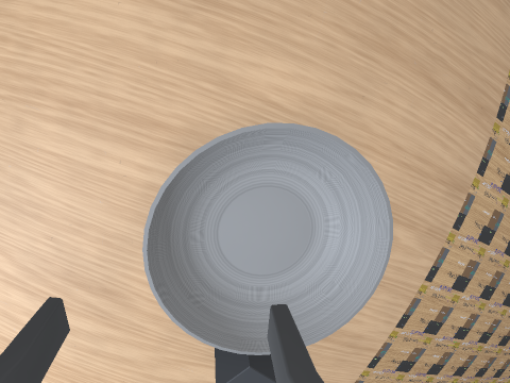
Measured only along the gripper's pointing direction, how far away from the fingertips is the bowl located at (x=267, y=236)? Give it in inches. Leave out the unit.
6.4
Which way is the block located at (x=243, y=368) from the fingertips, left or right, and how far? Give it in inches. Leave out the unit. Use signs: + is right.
1.5
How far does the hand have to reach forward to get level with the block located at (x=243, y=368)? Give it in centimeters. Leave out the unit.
11.2
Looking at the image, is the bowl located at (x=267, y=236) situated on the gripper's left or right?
right
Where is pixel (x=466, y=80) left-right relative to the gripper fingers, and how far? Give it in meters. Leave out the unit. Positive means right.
0.240
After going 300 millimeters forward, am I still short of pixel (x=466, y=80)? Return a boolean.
False
